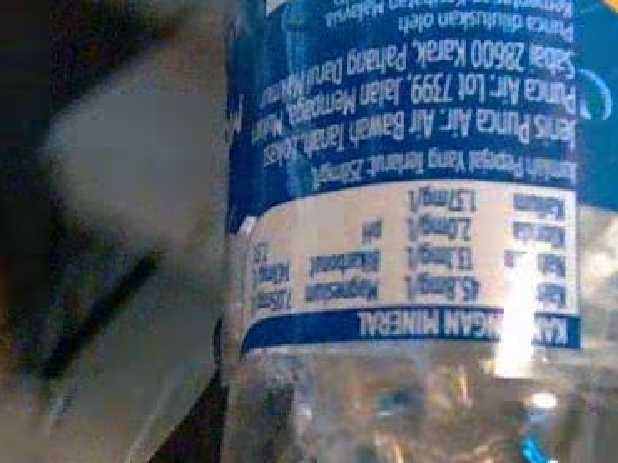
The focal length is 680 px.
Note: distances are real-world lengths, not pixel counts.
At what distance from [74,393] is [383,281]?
891mm

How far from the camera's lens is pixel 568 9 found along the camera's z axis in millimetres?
63

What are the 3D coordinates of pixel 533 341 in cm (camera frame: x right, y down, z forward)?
(2.0, 1.0, 5.8)

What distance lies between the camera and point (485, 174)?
0.06 meters

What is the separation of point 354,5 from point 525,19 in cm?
1.6

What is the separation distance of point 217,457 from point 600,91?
0.170ft

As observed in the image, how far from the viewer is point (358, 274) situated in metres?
0.06

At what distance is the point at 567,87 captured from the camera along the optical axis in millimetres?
62

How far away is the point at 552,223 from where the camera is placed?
0.06m

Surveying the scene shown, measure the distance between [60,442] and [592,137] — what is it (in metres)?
0.88

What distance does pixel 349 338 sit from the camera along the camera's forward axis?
0.06 meters

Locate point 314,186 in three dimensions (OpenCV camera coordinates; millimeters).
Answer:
(1, -4, 66)

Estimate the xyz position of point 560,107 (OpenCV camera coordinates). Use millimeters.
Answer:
(23, -11, 61)

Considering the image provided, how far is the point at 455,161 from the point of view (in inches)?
2.39

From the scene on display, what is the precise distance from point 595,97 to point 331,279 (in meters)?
0.03

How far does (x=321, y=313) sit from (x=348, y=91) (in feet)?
0.07

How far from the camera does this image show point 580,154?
0.06 m

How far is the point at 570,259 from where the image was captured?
0.194ft
